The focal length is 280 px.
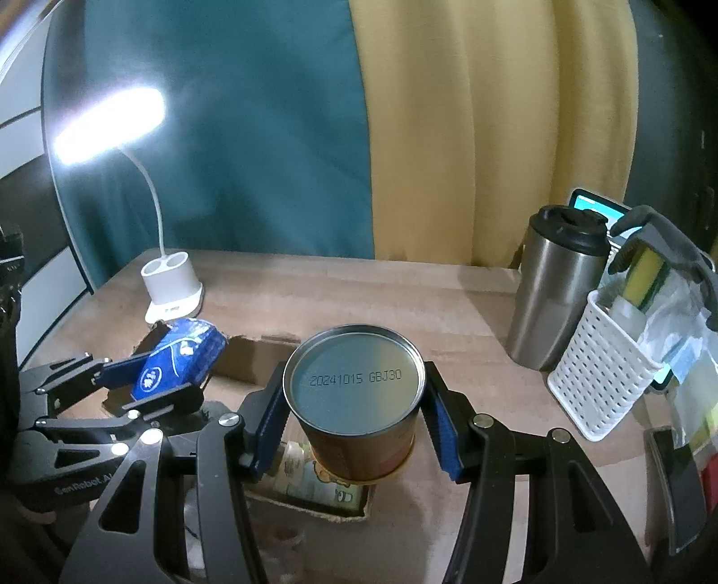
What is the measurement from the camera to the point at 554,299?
20.6 cm

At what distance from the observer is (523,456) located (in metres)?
0.06

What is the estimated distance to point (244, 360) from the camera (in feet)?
0.81

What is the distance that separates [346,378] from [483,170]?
0.36 metres

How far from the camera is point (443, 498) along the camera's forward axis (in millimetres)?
167

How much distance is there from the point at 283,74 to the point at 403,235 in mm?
316

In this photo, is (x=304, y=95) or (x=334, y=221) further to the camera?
(x=334, y=221)

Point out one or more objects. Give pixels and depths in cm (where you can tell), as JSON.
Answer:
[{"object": "white perforated plastic basket", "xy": [597, 373]}, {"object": "tumbler", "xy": [557, 292], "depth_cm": 20.1}, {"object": "can", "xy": [355, 382], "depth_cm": 10.1}, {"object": "tissue packet", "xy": [180, 360], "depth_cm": 14.2}]

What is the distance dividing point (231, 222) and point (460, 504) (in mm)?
552

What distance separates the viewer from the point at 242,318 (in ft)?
1.20

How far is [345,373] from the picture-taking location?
10.5cm

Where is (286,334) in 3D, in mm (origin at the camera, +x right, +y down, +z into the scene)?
(-90, 52, 340)

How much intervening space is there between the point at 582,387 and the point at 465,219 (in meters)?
0.29

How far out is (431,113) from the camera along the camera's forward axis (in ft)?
0.96

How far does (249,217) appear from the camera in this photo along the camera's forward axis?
0.47 metres

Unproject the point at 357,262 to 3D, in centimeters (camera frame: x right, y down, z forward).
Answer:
(0.2, -5.5, 47.6)

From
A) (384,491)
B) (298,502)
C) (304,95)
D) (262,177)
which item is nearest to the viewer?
(298,502)

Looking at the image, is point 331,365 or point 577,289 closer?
point 331,365
